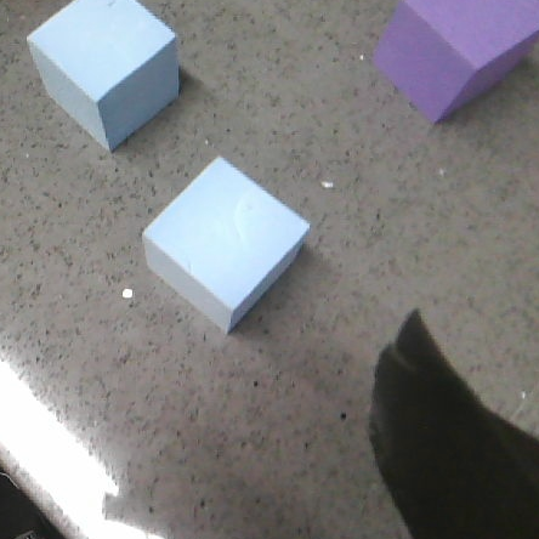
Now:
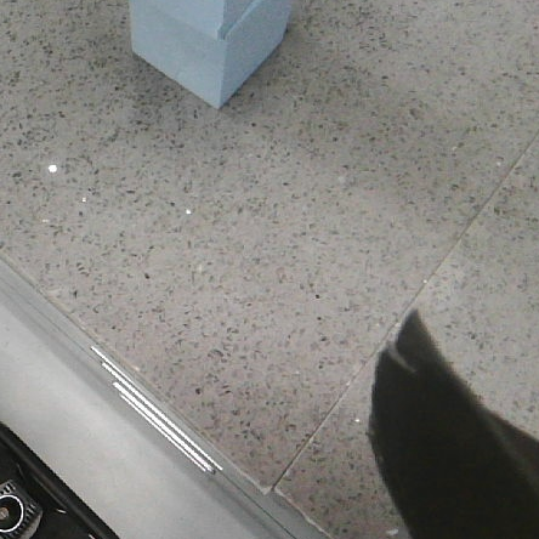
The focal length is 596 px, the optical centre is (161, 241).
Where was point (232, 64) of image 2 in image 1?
[239, 311]
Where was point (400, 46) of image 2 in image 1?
[409, 271]
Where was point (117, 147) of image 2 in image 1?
[128, 369]
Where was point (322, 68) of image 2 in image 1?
[330, 292]
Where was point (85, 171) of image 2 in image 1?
[97, 394]
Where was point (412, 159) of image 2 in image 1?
hidden
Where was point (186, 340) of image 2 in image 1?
out of view
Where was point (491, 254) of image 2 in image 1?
hidden
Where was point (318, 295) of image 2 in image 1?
out of view
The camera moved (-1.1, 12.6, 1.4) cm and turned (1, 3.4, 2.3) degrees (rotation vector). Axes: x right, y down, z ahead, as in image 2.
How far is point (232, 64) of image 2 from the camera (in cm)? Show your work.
Same point in image 1: (239, 311)
Lens distortion: small
Without the rotation = (239, 311) rotated by (-1, -3.4, -2.3) degrees = (206, 319)
Parallax in y = 319 - 64 = 255 px
Pixels from centre = 319 - 241 = 78 px
Depth = (focal length × move down - pixels from centre × move ahead) / parallax = (596 × 12.6 - 78 × 1.4) / 255 = (7509.6 - 109.2) / 255 = 7400.4 / 255 = 29.0 cm
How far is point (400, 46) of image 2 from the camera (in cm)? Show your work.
Same point in image 1: (409, 271)
Lens distortion: small
Without the rotation = (409, 271) rotated by (-1, -3.4, -2.3) degrees = (370, 272)
Parallax in y = 272 - 46 = 226 px
Pixels from centre = 272 - 241 = 31 px
Depth = (focal length × move down - pixels from centre × move ahead) / parallax = (596 × 12.6 - 31 × 1.4) / 226 = (7509.6 - 43.4) / 226 = 7466.2 / 226 = 33.0 cm
